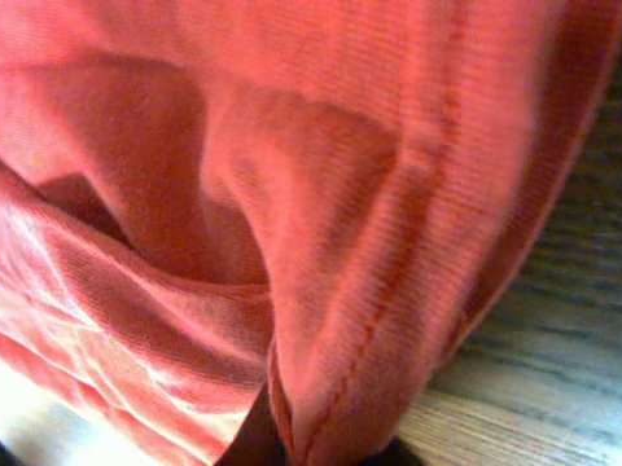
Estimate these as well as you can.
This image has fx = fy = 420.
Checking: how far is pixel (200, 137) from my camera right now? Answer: 8.9 cm
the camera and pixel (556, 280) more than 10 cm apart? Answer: no
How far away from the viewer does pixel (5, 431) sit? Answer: 44.8 cm
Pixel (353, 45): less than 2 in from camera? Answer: no
